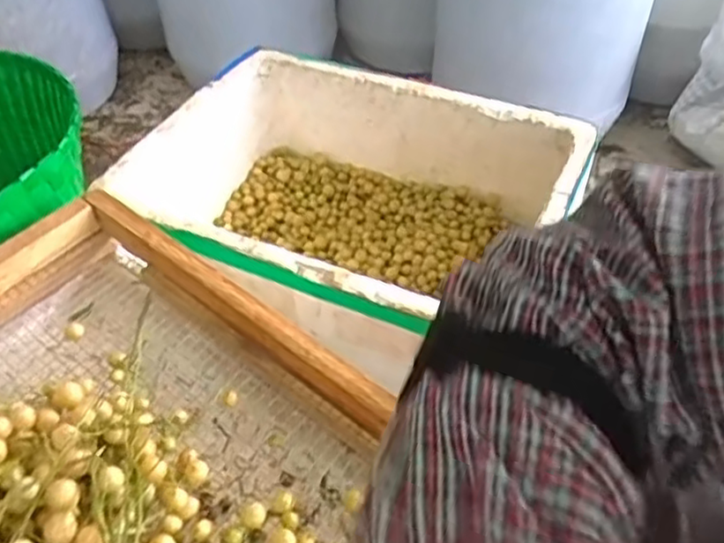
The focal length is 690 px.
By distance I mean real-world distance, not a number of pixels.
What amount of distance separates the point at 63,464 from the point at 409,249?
22.31 inches

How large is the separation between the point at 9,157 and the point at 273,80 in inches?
14.40

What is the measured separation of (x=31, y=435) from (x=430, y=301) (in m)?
0.346

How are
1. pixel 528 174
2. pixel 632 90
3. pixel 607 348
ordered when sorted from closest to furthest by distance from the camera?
pixel 607 348 < pixel 528 174 < pixel 632 90

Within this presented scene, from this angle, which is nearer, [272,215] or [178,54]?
[272,215]

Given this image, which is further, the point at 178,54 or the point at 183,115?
the point at 178,54

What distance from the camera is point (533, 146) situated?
2.886 feet

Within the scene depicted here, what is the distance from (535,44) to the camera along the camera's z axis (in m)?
1.227

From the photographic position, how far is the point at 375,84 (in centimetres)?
90.2

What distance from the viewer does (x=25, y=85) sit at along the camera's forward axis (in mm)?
833

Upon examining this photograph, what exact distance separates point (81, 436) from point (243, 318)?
157mm

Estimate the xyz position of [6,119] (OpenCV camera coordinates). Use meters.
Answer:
(-0.450, -0.193, 0.876)

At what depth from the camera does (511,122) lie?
862 millimetres

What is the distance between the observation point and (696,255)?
207mm

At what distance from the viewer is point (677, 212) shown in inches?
8.72

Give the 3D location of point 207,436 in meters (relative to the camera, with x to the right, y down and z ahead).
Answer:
(-0.126, 0.135, 0.565)

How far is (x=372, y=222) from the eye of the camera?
0.975 metres

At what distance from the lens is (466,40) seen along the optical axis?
133.0 centimetres

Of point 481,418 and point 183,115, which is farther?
point 183,115

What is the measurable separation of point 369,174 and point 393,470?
0.841 m

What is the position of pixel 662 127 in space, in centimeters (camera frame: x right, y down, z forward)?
(59.7, -28.6, 137.1)

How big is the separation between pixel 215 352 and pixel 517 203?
1.737 ft

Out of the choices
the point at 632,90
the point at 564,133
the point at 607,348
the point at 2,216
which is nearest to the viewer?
the point at 607,348
